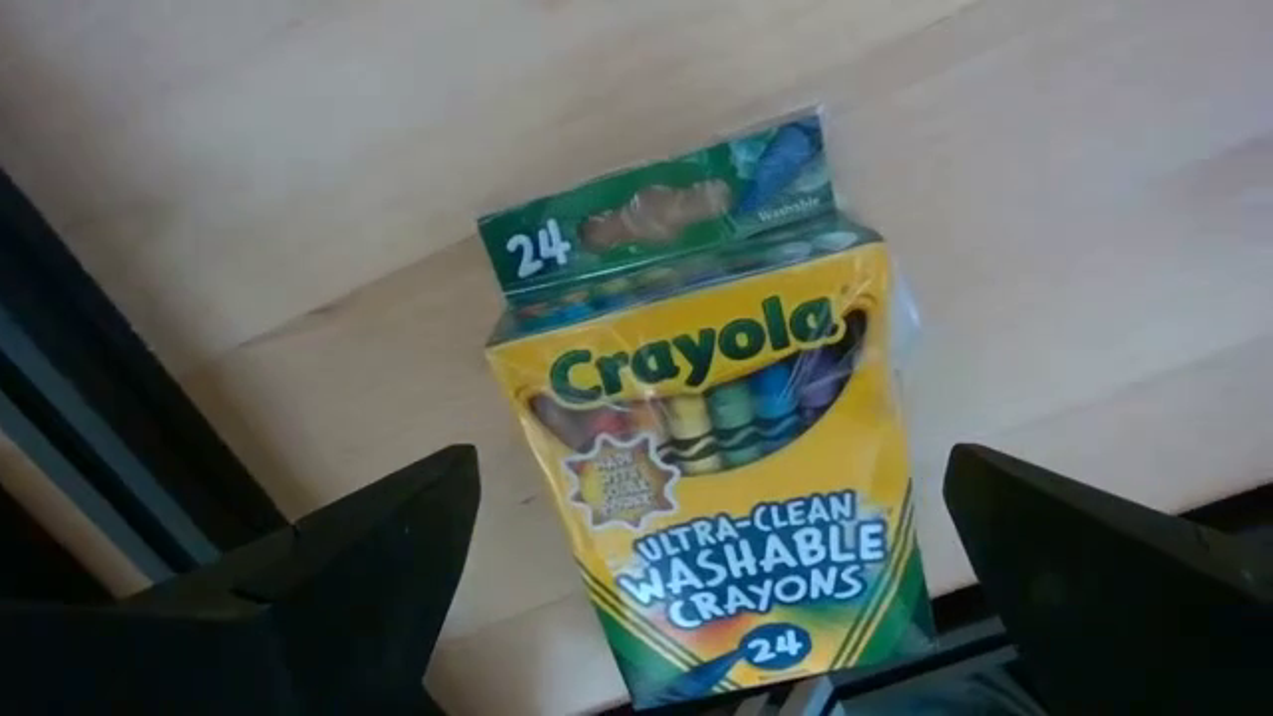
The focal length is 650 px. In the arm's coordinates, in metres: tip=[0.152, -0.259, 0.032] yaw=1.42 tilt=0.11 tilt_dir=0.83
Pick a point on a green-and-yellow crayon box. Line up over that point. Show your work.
Green-and-yellow crayon box: pixel (719, 458)
Where the gripper would land: (687, 429)
Offset right in the picture ≈ 0.006 m
Offset up in the picture ≈ -0.006 m
Picture right, in the arm's axes = (cos(yaw), sin(yaw)) = (cos(1.42), sin(1.42)) = (0.150, 0.989)
Picture up, in the arm's axes = (-sin(yaw), cos(yaw)) = (-0.989, 0.150)
Move = offset right × picture right + offset up × picture up = 0.006 × (0.150, 0.989) + (-0.006) × (-0.989, 0.150) = (0.007, 0.005) m
Goal = tip + move = (0.152, -0.259) + (0.007, 0.005) = (0.159, -0.254) m
Distance to move = √(0.007² + 0.005²) = 0.009 m
Lined up before the move (within 0.02 m)? 0.009 < 0.02, so yes
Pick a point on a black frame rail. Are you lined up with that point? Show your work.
Black frame rail: pixel (120, 458)
Where the gripper would land: (687, 429)
Offset right in the picture ≈ -0.123 m
Offset up in the picture ≈ -0.013 m
Picture right, in the arm's axes = (cos(yaw), sin(yaw)) = (cos(1.42), sin(1.42)) = (0.150, 0.989)
Picture up, in the arm's axes = (-sin(yaw), cos(yaw)) = (-0.989, 0.150)
Move = offset right × picture right + offset up × picture up = -0.123 × (0.150, 0.989) + (-0.013) × (-0.989, 0.150) = (-0.006, -0.124) m
Goal = tip + move = (0.152, -0.259) + (-0.006, -0.124) = (0.146, -0.383) m
Distance to move = √((-0.006)² + (-0.124)²) = 0.124 m
Lined up (within 0.02 m)? 0.124 ≥ 0.02, so no
